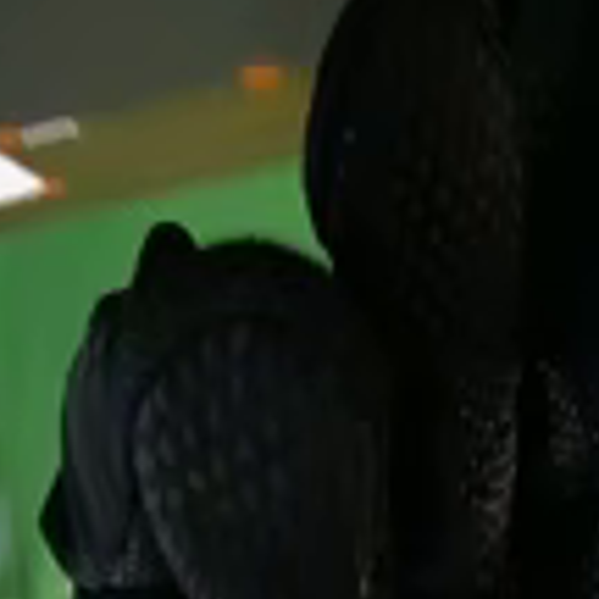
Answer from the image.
Operator: pixel [257, 58] vs pixel [80, 291], which is further away
Answer in JSON.
Robot: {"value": "pixel [80, 291]"}
Operator: How far back from the lens is pixel [135, 8] in cm? Answer in JSON.
Robot: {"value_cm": 24}
Operator: Which is further off, pixel [47, 429] or pixel [13, 2]? Answer in JSON.
Robot: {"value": "pixel [47, 429]"}
Operator: Along the viewing direction, how far away is pixel [52, 252] in cm? Answer in JSON.
Robot: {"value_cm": 136}
Operator: What's the distance from my viewpoint to pixel [30, 435] in cm? Answer in JSON.
Robot: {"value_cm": 134}
